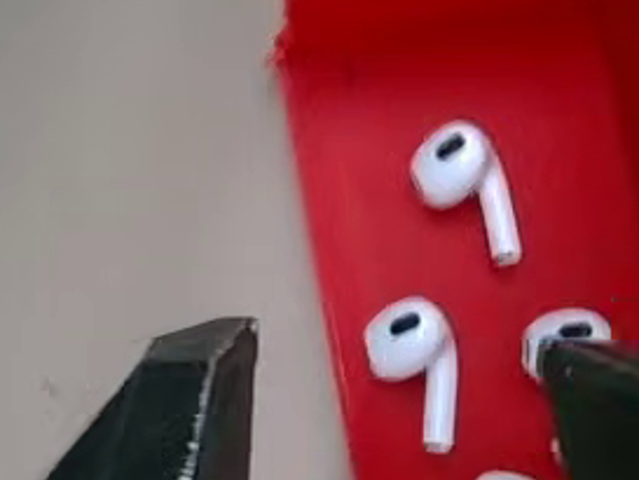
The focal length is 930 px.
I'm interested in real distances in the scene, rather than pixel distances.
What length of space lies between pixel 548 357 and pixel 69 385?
125mm

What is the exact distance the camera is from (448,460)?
7.47 inches

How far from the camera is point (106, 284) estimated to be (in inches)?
8.05

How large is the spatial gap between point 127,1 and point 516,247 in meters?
0.11

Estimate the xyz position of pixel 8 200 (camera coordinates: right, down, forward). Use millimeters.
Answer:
(-70, -9, 209)

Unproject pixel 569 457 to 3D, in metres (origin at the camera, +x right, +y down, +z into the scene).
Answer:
(0.027, 0.023, 0.097)

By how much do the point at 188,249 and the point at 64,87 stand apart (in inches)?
1.89

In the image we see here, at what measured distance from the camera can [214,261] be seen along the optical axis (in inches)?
8.10

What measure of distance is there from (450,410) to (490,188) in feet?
0.15

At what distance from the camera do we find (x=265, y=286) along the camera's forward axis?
0.669 feet

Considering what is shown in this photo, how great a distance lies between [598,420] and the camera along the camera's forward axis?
3.44 inches

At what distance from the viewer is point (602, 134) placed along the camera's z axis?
0.664 ft

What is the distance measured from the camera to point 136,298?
0.668ft

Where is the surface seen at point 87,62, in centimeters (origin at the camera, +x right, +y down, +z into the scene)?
(-5.3, -4.1, 21.7)

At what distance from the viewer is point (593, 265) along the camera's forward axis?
0.650 feet

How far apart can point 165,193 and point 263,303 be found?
0.110 ft

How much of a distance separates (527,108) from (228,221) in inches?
2.77

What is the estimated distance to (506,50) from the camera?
0.674ft
